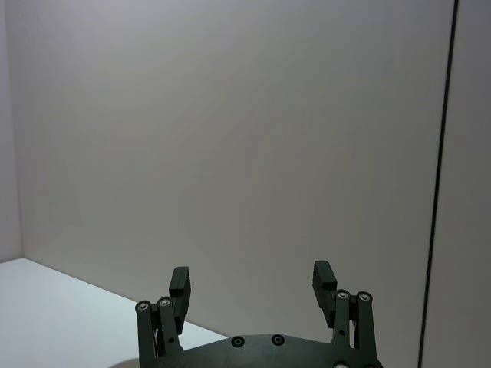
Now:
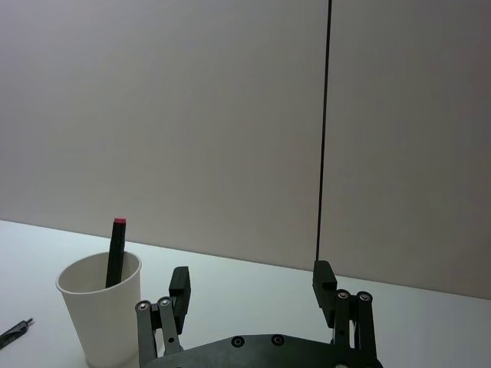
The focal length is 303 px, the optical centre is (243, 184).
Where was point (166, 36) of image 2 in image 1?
[243, 97]
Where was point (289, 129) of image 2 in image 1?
[387, 211]
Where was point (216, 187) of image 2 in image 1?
[285, 270]
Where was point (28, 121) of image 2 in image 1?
[94, 174]
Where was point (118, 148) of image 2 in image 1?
[177, 211]
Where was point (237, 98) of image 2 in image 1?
[320, 168]
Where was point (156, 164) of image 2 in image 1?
[216, 233]
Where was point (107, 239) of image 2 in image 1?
hidden
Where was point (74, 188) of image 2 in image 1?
[126, 247]
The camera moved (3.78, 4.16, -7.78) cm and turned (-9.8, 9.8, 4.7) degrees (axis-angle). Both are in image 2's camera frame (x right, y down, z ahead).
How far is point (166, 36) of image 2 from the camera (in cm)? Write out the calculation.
Same point in image 1: (243, 97)
Lens distortion: small
With the camera's turn undone = (243, 97) rotated by (9.8, -9.8, -4.7) degrees = (179, 38)
Shift in x = 179 - 166 = 13 px
Pixels from centre = 179 - 243 = -64 px
Depth = (focal length * move right - pixels from centre * move ahead) / shift = (303 * 3.78 - (-64) * (-7.78)) / 13 = (1145.34 - 497.92) / 13 = 647.42 / 13 = 49.8 cm
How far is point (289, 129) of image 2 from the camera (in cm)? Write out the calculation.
Same point in image 1: (387, 211)
Lens distortion: small
With the camera's turn undone = (387, 211) rotated by (9.8, -9.8, -4.7) degrees = (327, 150)
Shift in x = 327 - 289 = 38 px
Pixels from centre = 327 - 243 = 84 px
Depth = (focal length * move right - pixels from centre * move ahead) / shift = (303 * 3.78 - 84 * (-7.78)) / 38 = (1145.34 - (-653.52)) / 38 = 1798.86 / 38 = 47.3 cm
